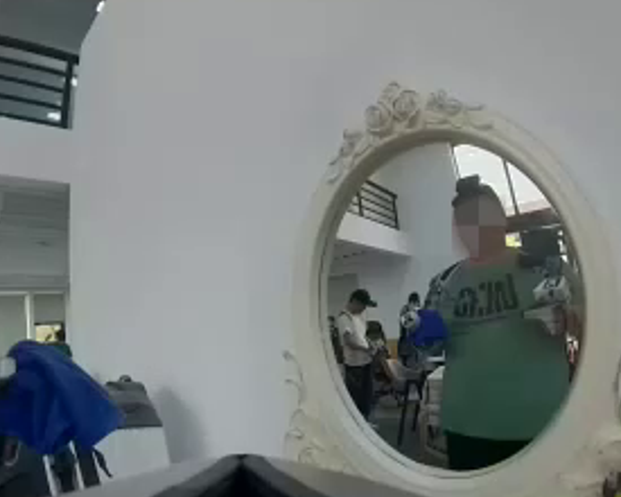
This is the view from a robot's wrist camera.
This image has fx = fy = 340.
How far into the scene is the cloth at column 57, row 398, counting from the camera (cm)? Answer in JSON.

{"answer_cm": 21.6}

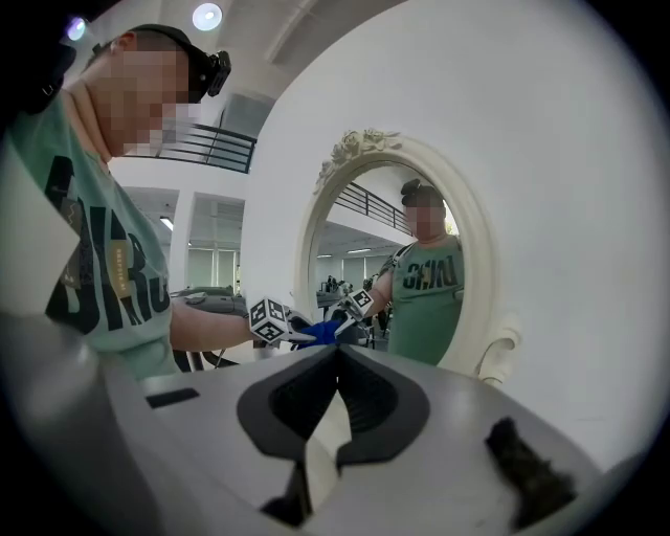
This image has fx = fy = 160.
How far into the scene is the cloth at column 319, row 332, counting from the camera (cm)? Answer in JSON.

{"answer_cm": 44.4}

